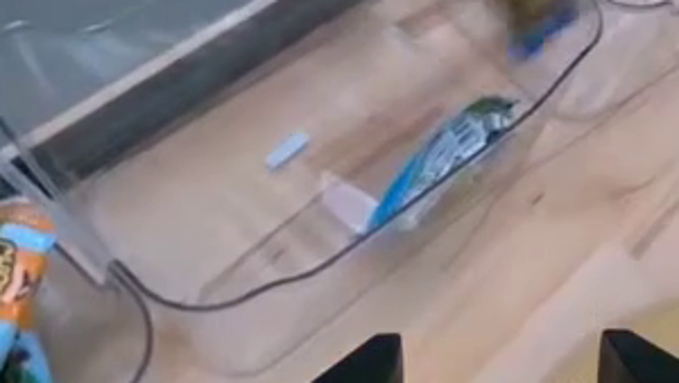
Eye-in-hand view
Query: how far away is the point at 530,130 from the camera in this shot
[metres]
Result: 0.447 m
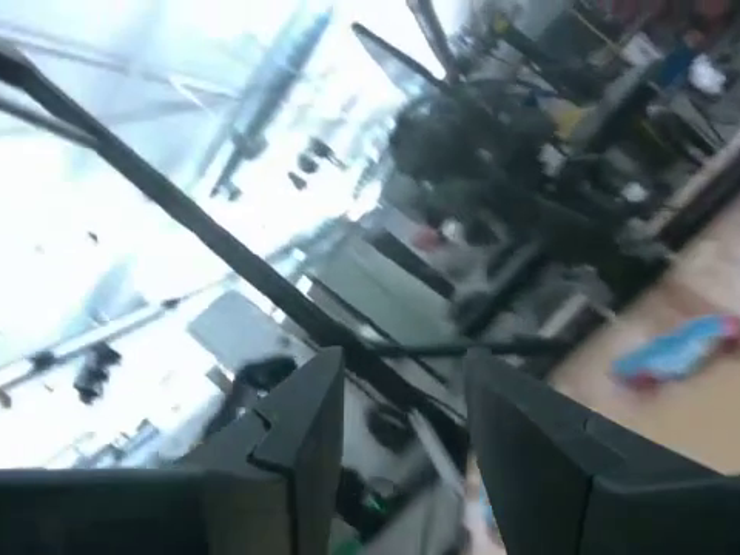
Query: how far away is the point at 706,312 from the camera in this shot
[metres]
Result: 0.521 m
